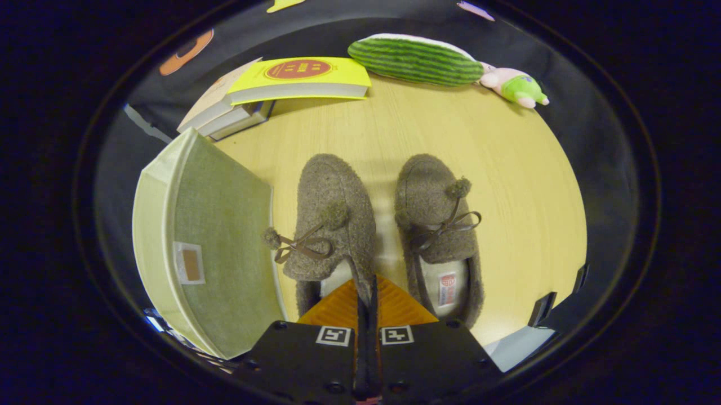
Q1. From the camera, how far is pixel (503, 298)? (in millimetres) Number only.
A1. 194

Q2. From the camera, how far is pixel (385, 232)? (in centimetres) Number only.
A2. 24.5

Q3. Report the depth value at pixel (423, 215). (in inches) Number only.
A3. 6.7

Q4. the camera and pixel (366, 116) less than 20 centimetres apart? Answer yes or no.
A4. no

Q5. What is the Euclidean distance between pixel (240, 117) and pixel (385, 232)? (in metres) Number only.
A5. 0.385

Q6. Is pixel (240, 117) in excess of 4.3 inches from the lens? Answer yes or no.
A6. yes

